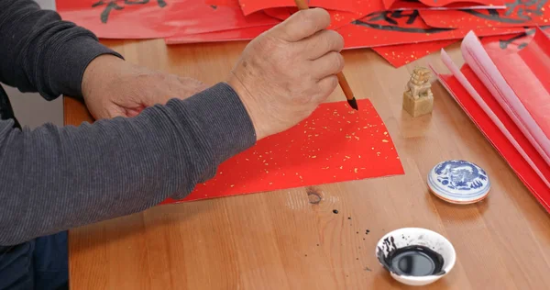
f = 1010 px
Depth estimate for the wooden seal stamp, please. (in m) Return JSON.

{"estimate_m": 1.33}

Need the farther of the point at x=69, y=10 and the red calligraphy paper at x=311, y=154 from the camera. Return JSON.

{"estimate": "point at x=69, y=10"}

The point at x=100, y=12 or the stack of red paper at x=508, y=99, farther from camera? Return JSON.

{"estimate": "point at x=100, y=12"}

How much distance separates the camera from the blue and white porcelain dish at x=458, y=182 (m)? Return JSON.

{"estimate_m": 1.19}

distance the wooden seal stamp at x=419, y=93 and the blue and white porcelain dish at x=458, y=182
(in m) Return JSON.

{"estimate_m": 0.18}

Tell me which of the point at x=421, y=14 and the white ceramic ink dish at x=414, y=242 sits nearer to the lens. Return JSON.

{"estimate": "white ceramic ink dish at x=414, y=242"}

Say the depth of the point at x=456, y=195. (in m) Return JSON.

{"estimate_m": 1.18}

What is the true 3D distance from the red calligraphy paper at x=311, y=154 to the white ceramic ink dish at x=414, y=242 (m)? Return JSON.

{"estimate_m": 0.22}

